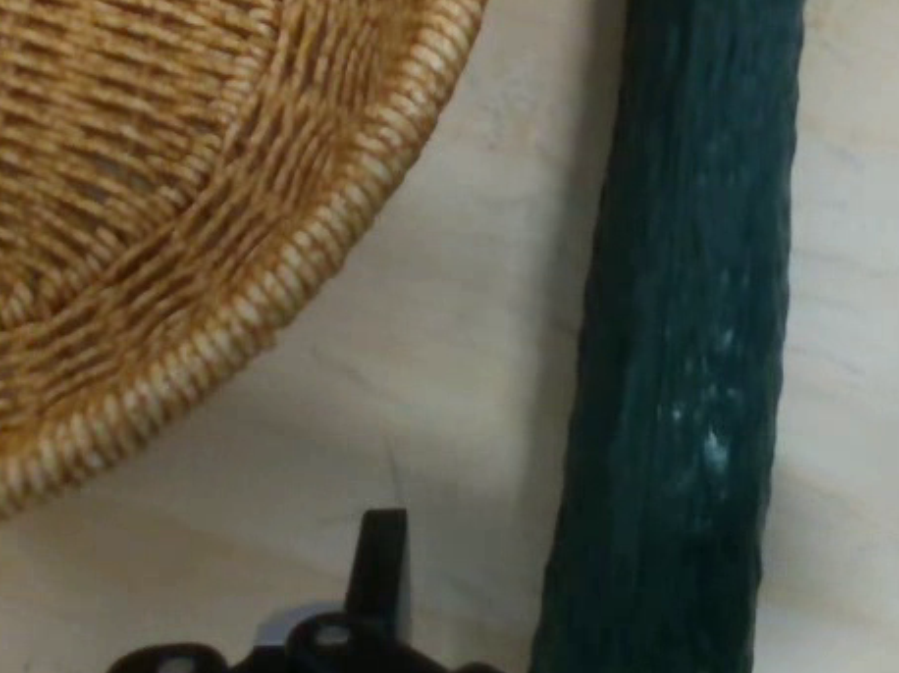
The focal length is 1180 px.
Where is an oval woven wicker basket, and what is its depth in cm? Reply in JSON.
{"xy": [103, 228], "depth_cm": 24.4}
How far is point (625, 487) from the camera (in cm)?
21.6
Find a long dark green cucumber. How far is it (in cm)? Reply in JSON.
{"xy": [687, 326], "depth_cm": 21.9}
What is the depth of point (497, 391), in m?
0.252
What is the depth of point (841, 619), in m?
0.248
